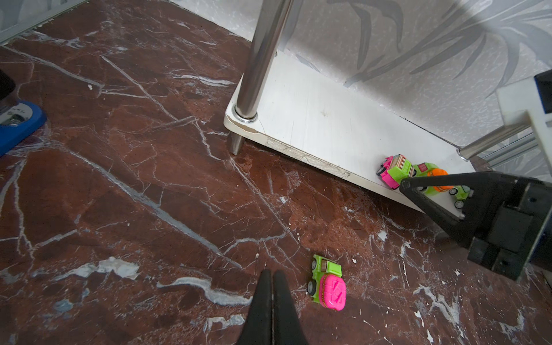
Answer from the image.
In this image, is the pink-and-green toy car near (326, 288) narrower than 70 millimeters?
yep
